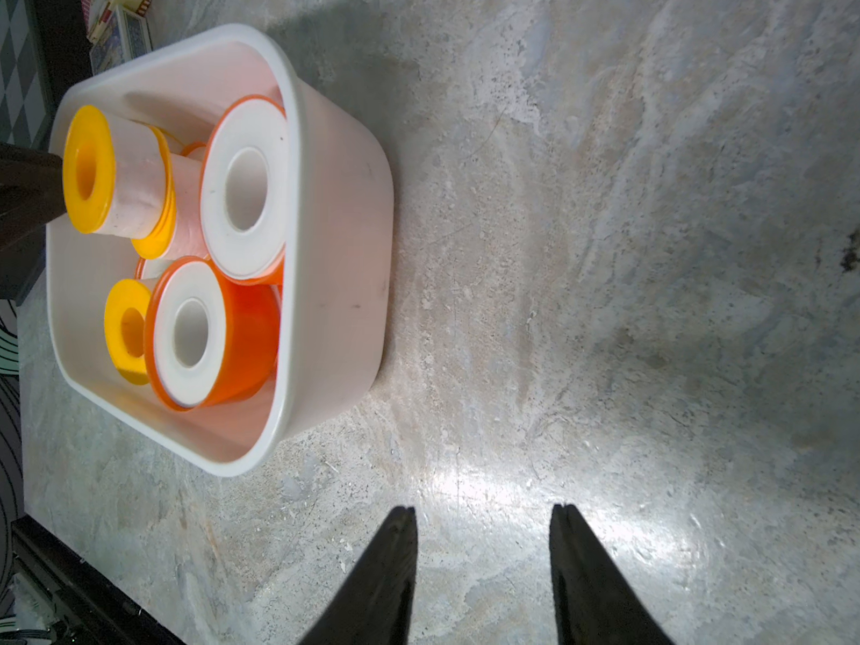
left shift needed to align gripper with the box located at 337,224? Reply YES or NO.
YES

